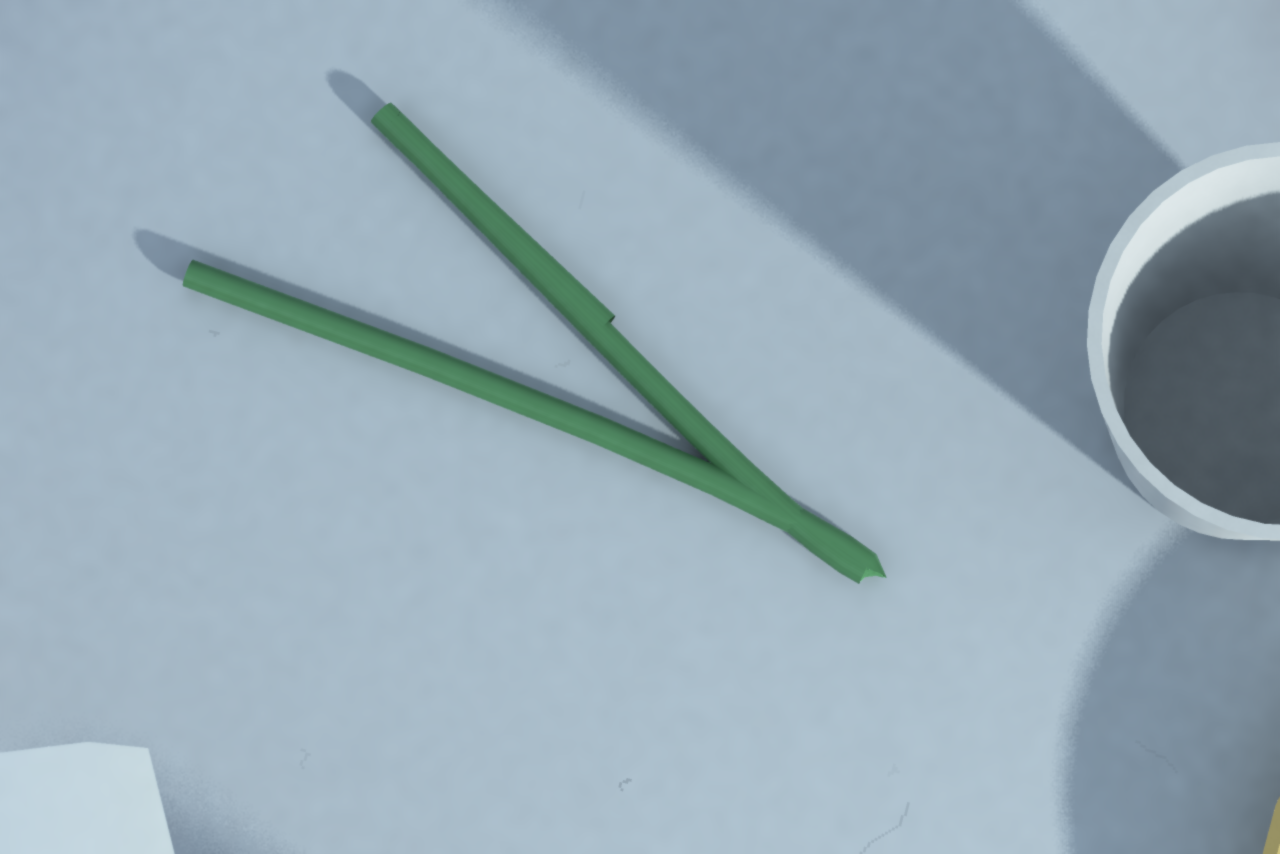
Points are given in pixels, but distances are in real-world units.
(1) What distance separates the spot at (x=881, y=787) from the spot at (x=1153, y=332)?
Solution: About 11.7 cm.
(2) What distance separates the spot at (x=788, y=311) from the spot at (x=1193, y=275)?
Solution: About 9.0 cm.
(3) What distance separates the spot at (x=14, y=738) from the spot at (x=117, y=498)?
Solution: About 5.7 cm.
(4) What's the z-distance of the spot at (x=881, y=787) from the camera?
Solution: 114.0 cm.
